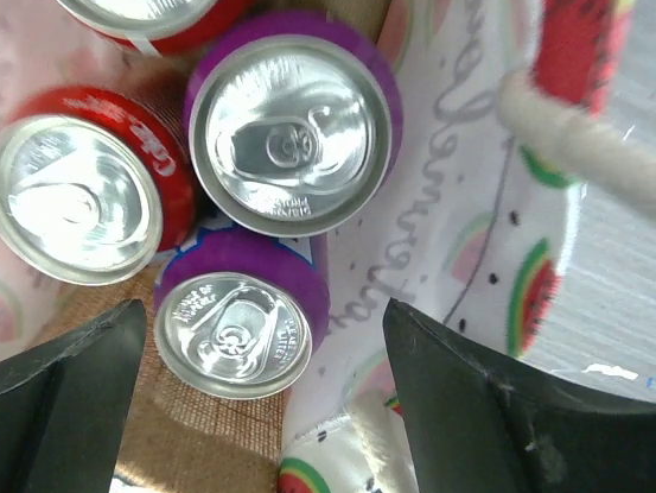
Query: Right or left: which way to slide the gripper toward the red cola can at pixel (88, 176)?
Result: Left, I think.
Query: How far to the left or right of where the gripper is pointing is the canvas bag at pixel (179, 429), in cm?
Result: Maybe 2.9 cm left.
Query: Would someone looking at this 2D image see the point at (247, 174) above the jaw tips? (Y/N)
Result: Y.
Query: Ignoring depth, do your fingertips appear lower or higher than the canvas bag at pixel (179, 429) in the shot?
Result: In the shot, the fingertips appear higher than the canvas bag at pixel (179, 429).
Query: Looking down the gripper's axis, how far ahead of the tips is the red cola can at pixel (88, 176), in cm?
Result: The red cola can at pixel (88, 176): 2.1 cm.
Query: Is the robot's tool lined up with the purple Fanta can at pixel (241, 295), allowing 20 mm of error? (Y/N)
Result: Y.
